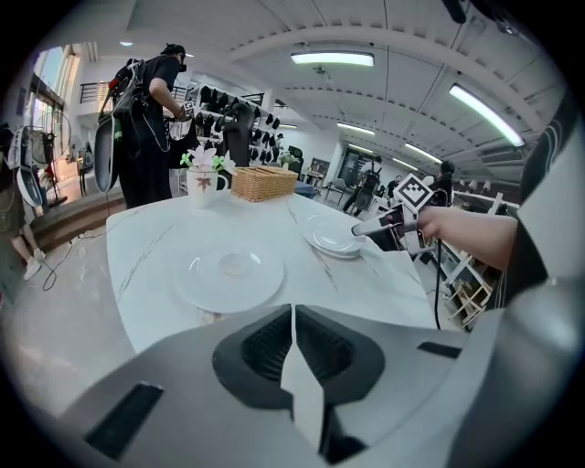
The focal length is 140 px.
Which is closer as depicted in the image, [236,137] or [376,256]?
[376,256]

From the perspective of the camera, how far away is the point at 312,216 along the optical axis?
1.516ft

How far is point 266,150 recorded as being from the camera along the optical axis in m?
3.18

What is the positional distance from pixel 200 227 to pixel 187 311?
18.3 centimetres

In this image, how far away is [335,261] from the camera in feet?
0.88

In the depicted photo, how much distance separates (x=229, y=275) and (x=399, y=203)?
0.34 metres

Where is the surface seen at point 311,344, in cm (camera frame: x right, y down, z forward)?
(1.3, 7.3, 7.8)

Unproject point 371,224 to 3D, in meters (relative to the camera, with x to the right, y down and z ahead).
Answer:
(0.175, -0.025, 0.275)

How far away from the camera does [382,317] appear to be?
0.562ft

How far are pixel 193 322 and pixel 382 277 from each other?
33.7cm

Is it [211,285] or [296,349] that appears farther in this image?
[211,285]

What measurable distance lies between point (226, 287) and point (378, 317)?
22.3cm

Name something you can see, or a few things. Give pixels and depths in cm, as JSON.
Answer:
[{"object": "wicker basket", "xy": [263, 183], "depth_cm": 43.5}]

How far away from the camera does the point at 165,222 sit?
0.759 feet

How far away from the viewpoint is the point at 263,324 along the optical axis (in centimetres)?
7.0

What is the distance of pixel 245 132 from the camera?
0.57m

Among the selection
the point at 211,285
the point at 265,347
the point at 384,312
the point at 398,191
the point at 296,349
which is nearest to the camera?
the point at 265,347

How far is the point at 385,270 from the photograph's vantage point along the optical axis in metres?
0.29
